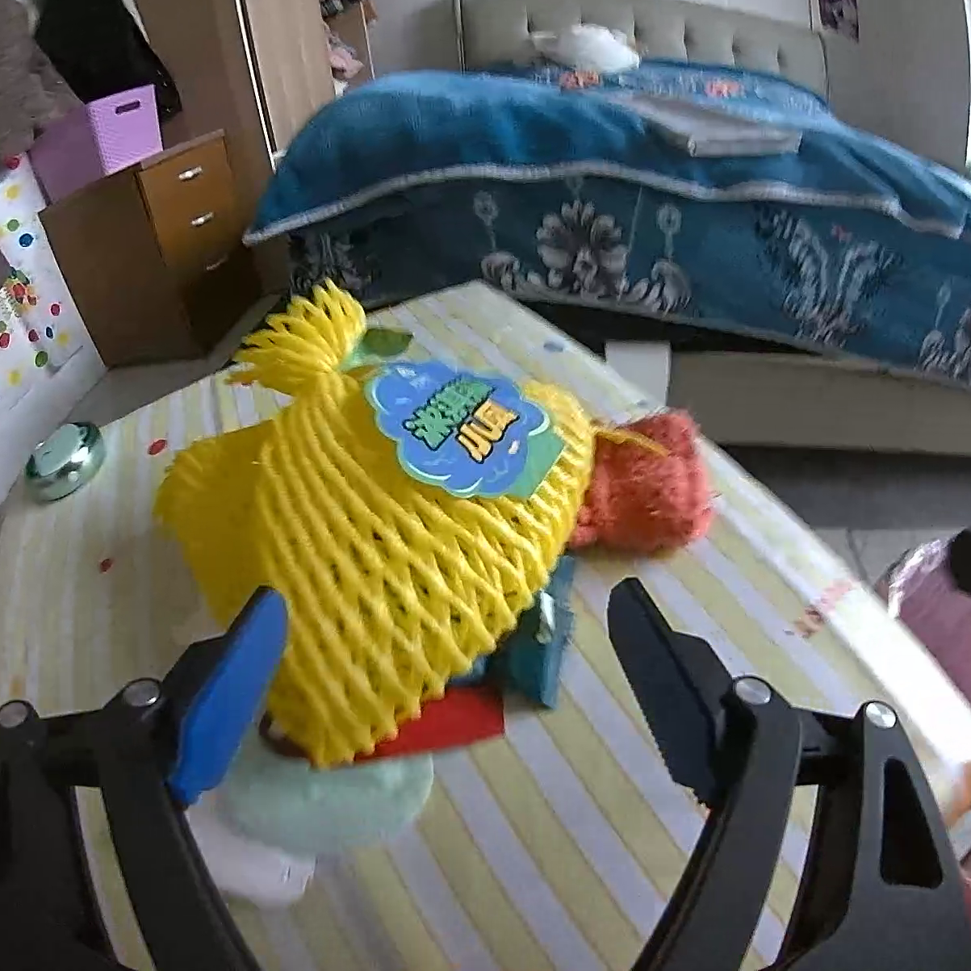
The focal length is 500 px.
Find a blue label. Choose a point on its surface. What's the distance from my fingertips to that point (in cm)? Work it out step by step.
Where the fingertips would meet: at (445, 596), depth ≈ 13.1 cm
Blue label: at (463, 429), depth ≈ 15.7 cm
Ahead = object depth − fingertip depth = 15.7 − 13.1 = 2.6 cm
Right of the fingertips ≈ 0.6 cm
Down from the fingertips ≈ -4.6 cm
Straight-line distance = √(ahead² + right² + down²) = √(2.6² + 0.6² + (-4.6)²) = 5.3 cm
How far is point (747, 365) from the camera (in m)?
0.529
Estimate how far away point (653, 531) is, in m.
0.185
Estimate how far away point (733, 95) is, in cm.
122.7
